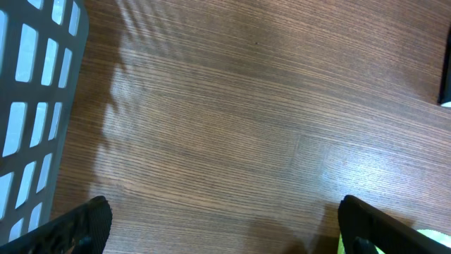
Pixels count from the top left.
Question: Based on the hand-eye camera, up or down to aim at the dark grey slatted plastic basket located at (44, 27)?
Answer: up

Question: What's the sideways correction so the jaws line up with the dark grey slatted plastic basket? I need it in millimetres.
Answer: 107 millimetres left

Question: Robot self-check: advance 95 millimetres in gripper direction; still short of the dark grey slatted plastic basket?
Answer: no

